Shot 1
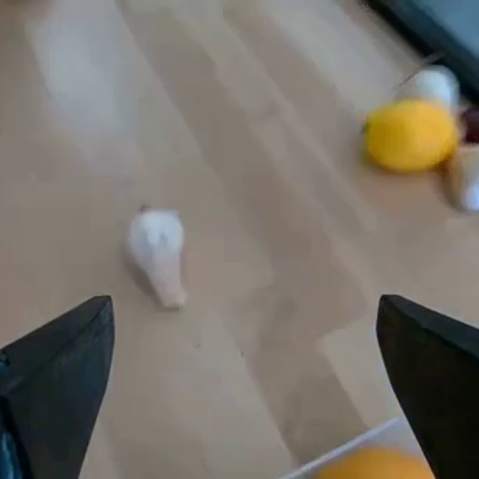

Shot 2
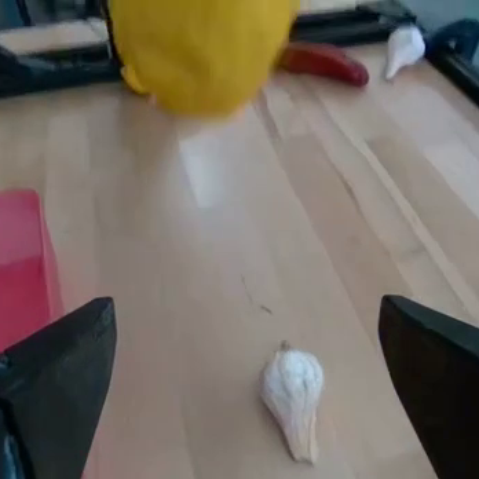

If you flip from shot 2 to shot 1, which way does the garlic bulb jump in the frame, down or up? Up
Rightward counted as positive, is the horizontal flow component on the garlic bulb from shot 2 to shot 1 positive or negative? Negative
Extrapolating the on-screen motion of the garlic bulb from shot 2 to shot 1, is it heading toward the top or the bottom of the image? The top
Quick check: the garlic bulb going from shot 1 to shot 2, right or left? Right
